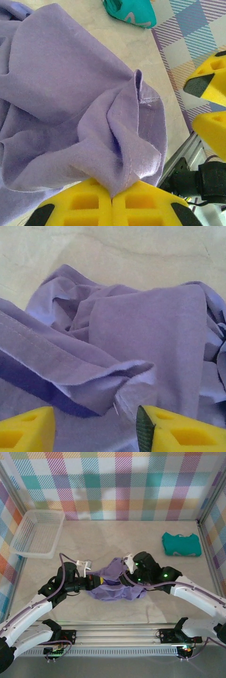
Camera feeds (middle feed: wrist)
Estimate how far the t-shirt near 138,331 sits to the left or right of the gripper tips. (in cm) right 4.2
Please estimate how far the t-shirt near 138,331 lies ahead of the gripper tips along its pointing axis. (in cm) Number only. 11.7
